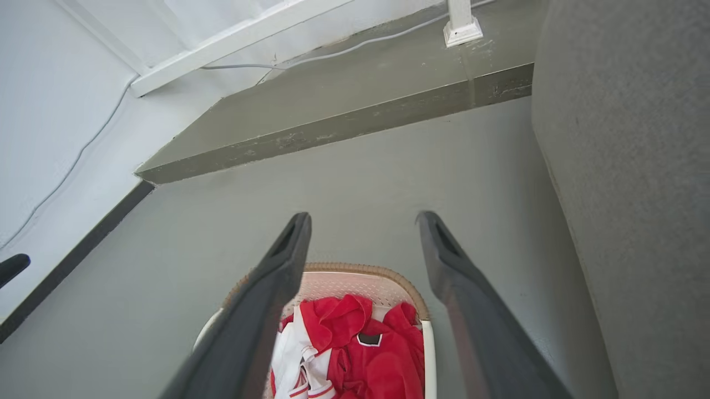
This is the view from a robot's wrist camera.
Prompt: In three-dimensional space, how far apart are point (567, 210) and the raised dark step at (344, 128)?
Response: about 45.9 cm

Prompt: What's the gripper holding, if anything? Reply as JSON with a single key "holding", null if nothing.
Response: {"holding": null}

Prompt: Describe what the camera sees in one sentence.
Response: An open gripper is above a basket of red and white clothes on a grey floor, with a raised grey-green ledge behind it and a grey padded-looking surface on the right.

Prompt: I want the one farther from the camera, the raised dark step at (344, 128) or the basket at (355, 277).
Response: the raised dark step

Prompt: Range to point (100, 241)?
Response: about 87.7 cm

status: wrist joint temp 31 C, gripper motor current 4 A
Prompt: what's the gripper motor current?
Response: The gripper motor current is 4 A.

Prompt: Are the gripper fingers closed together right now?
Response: No, the two fingers are spread apart.

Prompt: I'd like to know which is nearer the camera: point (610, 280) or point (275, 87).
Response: point (610, 280)

